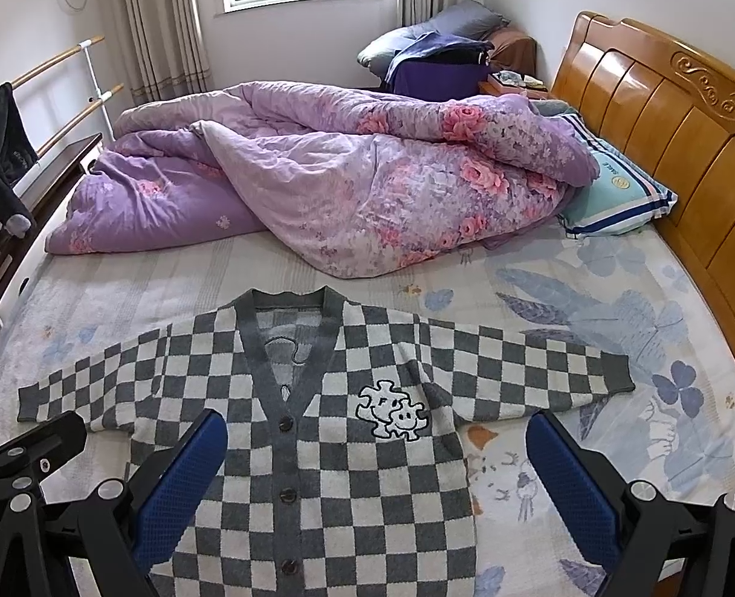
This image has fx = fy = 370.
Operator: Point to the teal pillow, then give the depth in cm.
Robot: (616, 200), 89.1cm
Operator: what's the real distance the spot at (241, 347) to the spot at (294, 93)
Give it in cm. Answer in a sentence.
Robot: The straight-line distance between the spot at (241, 347) and the spot at (294, 93) is 94.3cm.
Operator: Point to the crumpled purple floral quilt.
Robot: (344, 188)
